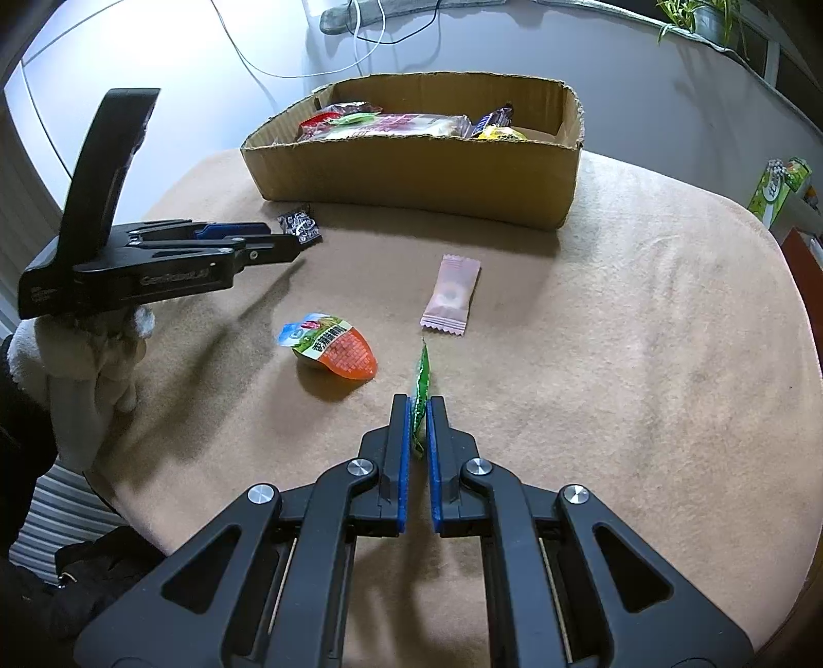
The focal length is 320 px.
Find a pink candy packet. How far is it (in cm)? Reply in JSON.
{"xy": [451, 296], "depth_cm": 16.4}
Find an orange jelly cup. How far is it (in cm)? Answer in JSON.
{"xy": [335, 347], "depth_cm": 13.8}
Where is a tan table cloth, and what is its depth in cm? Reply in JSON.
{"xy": [643, 360], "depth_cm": 13.0}
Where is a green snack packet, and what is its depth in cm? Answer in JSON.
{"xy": [422, 383], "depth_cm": 13.8}
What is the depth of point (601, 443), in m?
0.113
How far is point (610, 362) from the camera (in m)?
0.134
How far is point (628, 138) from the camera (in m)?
0.470
